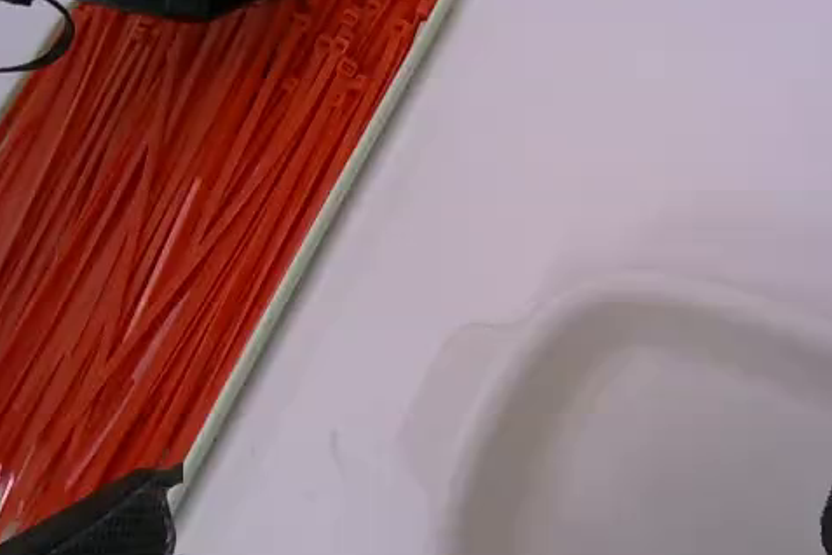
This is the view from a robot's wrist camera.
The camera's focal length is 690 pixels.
For the fingertips to be even with the white bin at (672,304), the arm must advance 13.3cm.
The left-right offset of the white bin at (672,304) with respect to the end effector is 5.8cm to the right.
